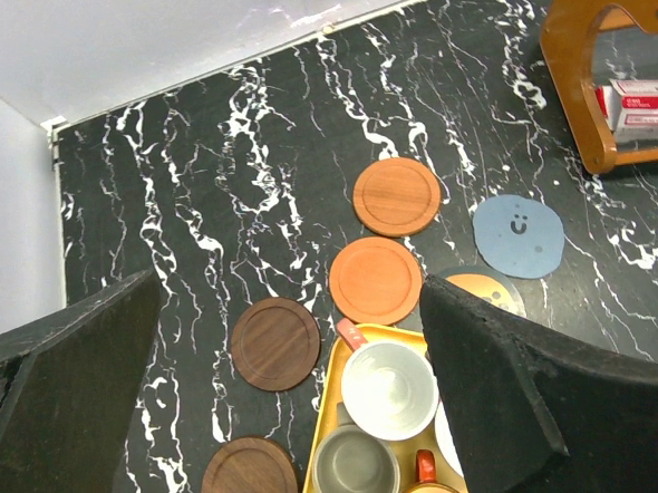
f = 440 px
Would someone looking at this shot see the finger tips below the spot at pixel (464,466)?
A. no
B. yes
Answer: A
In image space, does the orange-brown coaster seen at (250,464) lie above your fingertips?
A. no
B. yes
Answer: A
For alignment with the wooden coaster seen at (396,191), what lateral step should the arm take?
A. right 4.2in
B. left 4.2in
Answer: A
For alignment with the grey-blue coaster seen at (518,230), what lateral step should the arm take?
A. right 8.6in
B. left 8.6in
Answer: A
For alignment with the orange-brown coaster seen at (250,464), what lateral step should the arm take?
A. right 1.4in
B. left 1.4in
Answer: B
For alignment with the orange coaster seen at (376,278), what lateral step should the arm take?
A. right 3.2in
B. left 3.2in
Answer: A
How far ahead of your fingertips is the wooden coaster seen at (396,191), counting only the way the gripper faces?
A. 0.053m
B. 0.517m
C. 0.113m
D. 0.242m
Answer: D
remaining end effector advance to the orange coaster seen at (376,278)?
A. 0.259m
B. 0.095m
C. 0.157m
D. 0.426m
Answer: C
